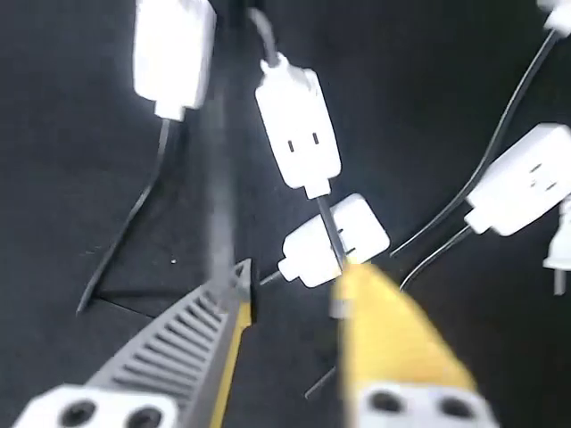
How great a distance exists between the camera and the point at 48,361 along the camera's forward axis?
0.261 m

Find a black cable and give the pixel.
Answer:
(328, 223)

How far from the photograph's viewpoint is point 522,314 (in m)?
0.228

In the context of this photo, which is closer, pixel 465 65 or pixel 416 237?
pixel 465 65

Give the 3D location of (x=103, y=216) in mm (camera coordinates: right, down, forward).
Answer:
(-99, 4, 234)

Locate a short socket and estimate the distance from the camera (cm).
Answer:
(340, 238), 20.1 cm

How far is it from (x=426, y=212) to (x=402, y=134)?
44 mm

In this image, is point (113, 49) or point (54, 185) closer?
point (113, 49)

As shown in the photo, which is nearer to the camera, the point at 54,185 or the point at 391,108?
the point at 391,108

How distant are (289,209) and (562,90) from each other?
147mm

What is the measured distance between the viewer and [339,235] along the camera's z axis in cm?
20.1

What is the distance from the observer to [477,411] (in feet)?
0.233

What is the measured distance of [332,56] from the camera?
0.201m

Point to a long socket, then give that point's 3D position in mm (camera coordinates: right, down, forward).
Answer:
[298,135], at (10, -34, 187)

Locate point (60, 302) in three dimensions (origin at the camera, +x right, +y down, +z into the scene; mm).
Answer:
(-132, 58, 250)

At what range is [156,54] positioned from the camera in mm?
191

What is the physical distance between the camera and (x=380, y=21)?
19.5 cm

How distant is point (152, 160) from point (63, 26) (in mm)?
79

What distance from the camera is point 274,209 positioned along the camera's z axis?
0.224m

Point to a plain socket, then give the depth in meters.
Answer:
(172, 53), 0.184 meters

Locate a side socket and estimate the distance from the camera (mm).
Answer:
[523,184], 190 mm
